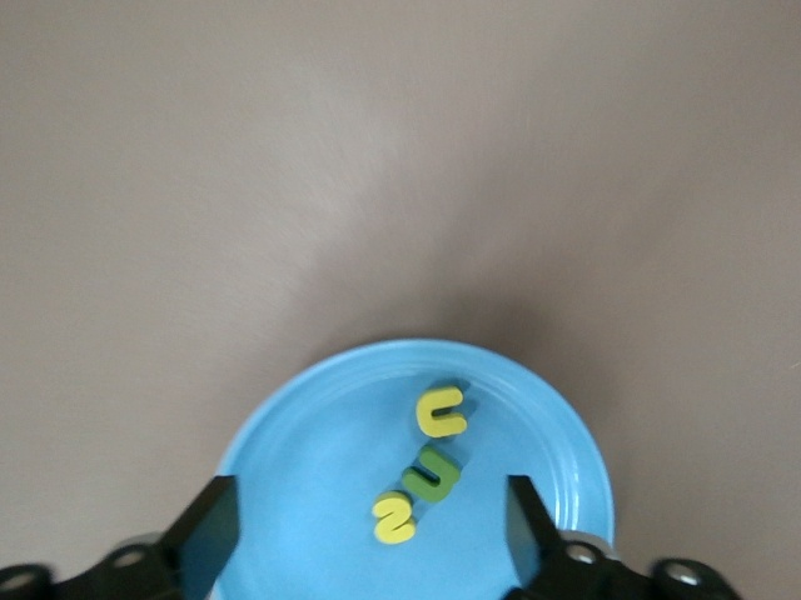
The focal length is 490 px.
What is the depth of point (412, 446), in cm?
24.7
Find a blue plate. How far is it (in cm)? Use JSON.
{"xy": [329, 444], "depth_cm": 24.3}
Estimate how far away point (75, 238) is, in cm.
23.2
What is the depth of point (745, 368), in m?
0.264
